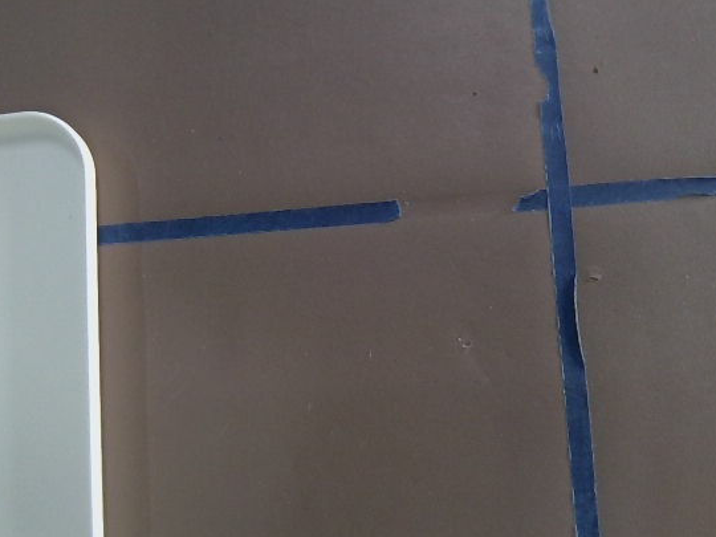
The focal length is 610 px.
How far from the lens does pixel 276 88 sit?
11.83 inches

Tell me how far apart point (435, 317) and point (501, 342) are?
0.032 metres

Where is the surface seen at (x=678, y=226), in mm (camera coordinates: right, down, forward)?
(142, -19, 272)

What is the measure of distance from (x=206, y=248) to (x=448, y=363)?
0.128m

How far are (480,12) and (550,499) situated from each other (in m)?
0.225

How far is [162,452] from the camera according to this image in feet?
0.953

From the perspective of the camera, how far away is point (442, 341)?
280mm

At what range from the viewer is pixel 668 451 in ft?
0.868

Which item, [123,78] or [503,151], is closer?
[503,151]

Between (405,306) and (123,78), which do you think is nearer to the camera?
(405,306)

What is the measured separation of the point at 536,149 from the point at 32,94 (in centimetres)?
25.6

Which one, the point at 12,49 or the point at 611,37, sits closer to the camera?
the point at 611,37

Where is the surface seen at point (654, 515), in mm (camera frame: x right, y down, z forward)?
(126, 105, 263)

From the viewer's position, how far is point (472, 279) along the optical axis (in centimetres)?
28.1

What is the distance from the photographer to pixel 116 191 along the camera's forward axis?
306 millimetres

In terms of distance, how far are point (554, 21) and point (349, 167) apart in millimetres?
118

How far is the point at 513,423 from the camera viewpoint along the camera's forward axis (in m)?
0.273

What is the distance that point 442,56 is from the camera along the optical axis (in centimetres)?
29.2

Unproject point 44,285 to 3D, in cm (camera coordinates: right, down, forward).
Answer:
(-15.6, 0.9, 30.5)

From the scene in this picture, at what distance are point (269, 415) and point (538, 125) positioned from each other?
184mm

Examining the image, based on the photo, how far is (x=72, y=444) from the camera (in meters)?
0.295
